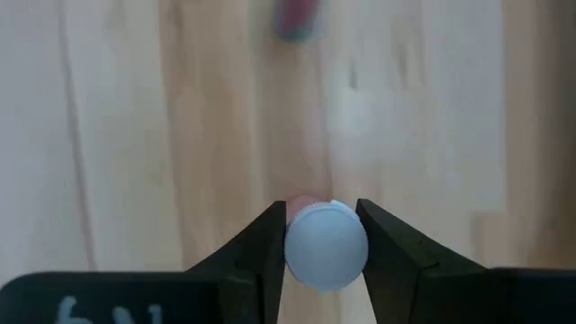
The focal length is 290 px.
Prompt: open gripper how much for the white cap at column 326, row 247?
Response: Edge to edge, the white cap at column 326, row 247 spans 2.5 cm.

Prompt: What is the depth value of the white cap at column 326, row 247?
Response: Looking through the camera, the white cap at column 326, row 247 is about 8.6 cm away.

